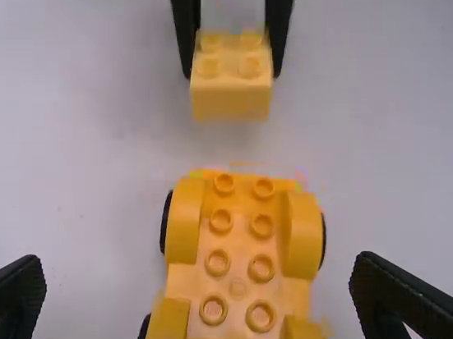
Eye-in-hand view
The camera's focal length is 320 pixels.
[INFO] TCP advance needed to reach the four-stud yellow block at pixel x=231, y=79 (mm): 58
[INFO] lateral correction for the four-stud yellow block at pixel x=231, y=79: right
